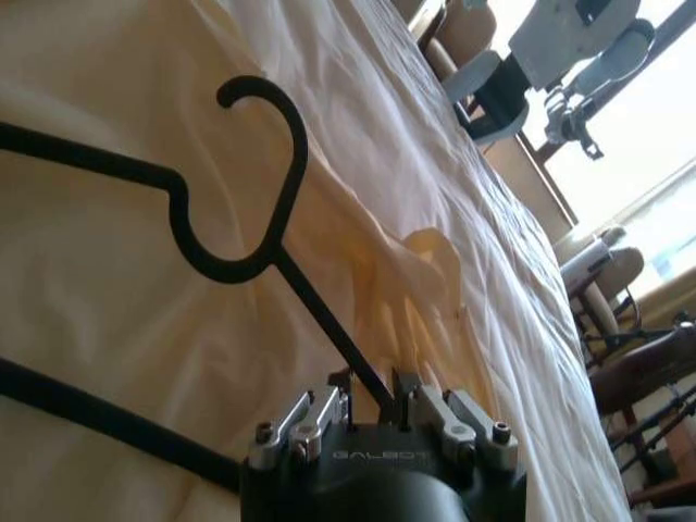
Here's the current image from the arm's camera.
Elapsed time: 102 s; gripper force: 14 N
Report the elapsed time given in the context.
The elapsed time is 102 s.
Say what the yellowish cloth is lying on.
The yellowish cloth is lying on a white, wrinkled sheet.
Verify: the point at [315, 121] has smaller depth from the camera than the point at [621, 164].
Yes
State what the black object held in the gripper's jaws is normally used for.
It is a hanger, normally used for hanging up clothes.
Depth-wise, the point at [527, 51] or the point at [347, 124]: which comes first?
point at [347, 124]
Between the cream fabric at [119, 327] and the point at [527, 51], how far is it (metres)? A rough figure will do. Just the number.
1.47
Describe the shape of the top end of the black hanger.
A curved, open hook
How far away does the cream fabric at [119, 327] sit from the point where this was shot (metres)? A rough figure will do. Just the number.
0.19
